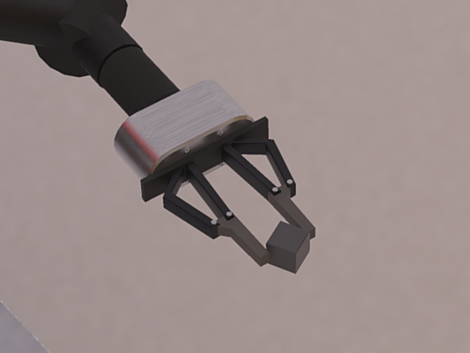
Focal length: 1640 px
Depth comparison of the spot at column 397, row 68 and the spot at column 150, row 181: the farther is the spot at column 397, row 68.
Measured from the camera, the spot at column 56, row 346 sits behind the spot at column 223, row 212 by 96 cm.
From where the picture was taken, the block at pixel column 288, row 246 is about 130 cm away.
When the spot at column 394, row 17 and the spot at column 178, row 115 are compared by distance to the camera, the closer is the spot at column 178, row 115.
Measured from the camera, the spot at column 265, row 258 is 131 cm away.
Between the block at pixel column 288, row 246 and the spot at column 150, row 181, the distance is 14 cm.
